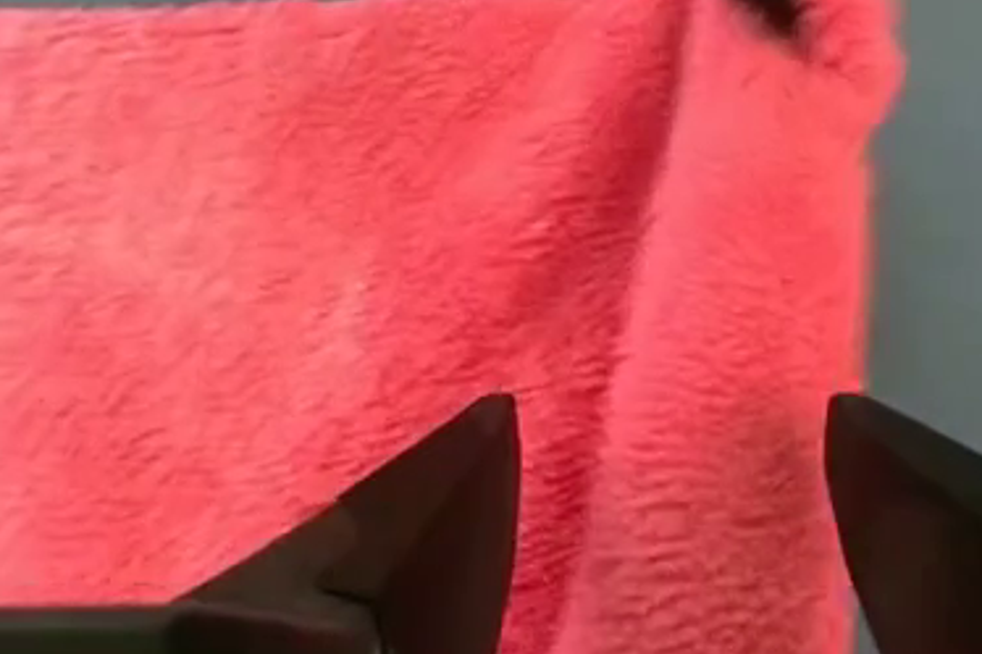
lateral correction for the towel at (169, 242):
left
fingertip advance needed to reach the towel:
6.5 cm
